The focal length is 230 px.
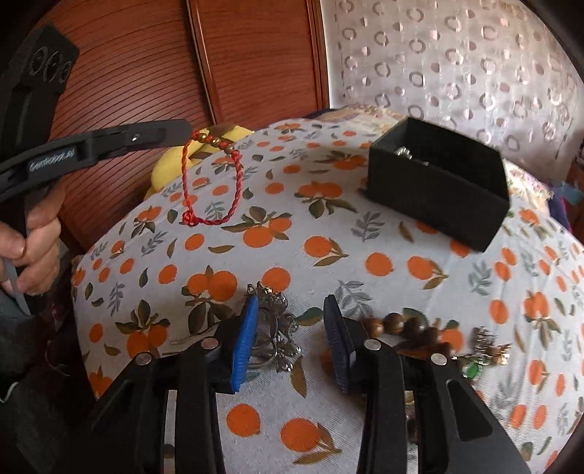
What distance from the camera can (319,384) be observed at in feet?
0.356

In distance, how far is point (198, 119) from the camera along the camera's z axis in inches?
28.48

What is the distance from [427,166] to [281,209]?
13.5cm

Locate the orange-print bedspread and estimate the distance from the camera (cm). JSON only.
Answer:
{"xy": [328, 262], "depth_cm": 16.4}

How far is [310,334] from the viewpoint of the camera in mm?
130

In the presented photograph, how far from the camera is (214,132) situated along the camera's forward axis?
0.517 meters

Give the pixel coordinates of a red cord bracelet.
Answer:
[209,182]

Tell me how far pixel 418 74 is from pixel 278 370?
214.5cm

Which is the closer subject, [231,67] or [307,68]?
[231,67]

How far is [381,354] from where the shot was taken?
69 millimetres

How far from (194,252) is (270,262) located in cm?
7.3

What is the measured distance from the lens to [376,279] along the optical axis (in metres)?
0.149

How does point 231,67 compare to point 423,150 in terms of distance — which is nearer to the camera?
point 423,150

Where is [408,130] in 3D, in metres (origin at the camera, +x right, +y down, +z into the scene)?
(0.144, -0.141, 0.220)

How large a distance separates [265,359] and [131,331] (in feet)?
0.388

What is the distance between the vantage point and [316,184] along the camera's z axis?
230mm

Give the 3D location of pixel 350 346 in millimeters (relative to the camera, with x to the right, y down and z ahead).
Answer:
(23, 38, 77)

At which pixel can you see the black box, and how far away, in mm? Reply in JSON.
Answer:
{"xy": [438, 189], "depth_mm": 143}

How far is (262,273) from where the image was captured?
6.52 inches

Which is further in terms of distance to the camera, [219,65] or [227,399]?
[219,65]
